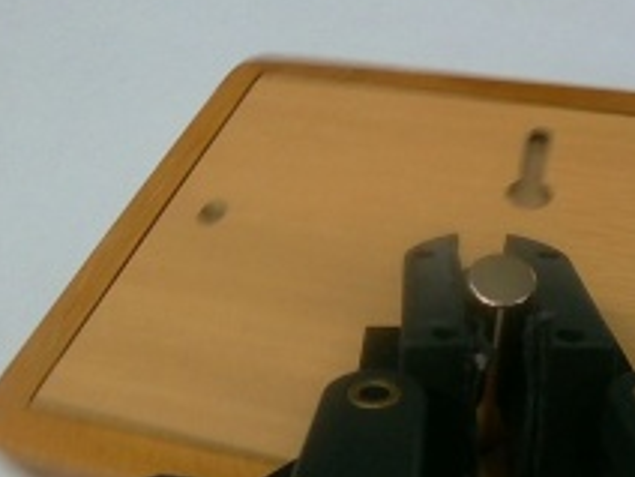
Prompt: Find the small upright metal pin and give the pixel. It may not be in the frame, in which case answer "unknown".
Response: [495, 277]

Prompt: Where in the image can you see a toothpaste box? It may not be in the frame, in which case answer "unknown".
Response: unknown

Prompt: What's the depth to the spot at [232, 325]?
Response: ~121 mm

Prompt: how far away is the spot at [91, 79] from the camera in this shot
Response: ~237 mm

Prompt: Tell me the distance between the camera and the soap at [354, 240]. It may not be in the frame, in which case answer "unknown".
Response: unknown

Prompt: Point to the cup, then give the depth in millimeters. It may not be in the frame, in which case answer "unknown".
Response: unknown

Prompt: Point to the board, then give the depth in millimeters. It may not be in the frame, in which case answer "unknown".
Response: [307, 238], 139 mm

